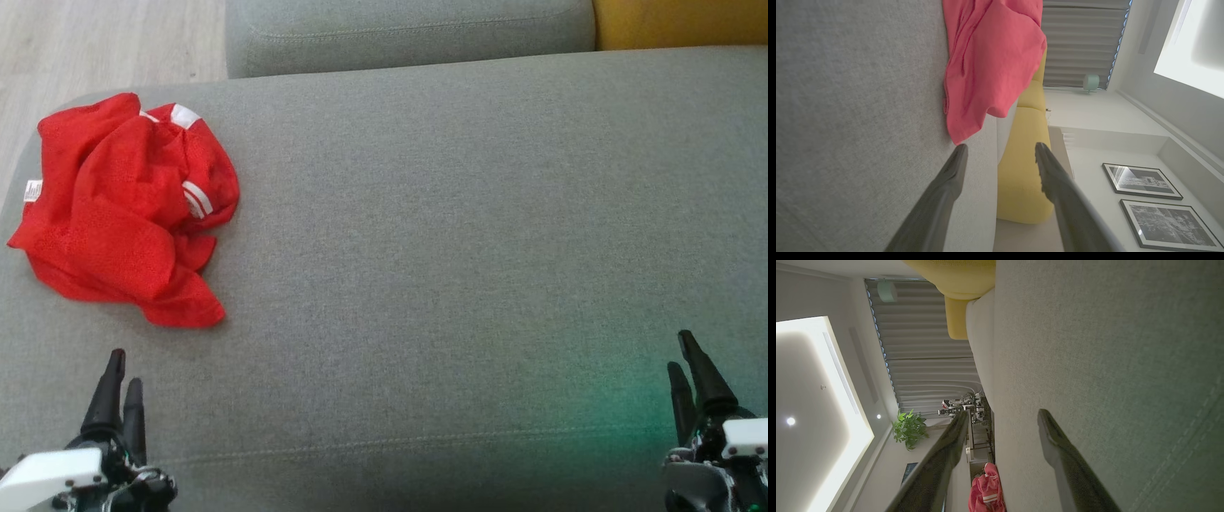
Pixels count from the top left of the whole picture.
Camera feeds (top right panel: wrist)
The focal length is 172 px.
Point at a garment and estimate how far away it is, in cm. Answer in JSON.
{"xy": [990, 63], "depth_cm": 17.1}
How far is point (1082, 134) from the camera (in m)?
2.091
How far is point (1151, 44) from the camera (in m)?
2.703
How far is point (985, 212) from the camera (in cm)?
41.7
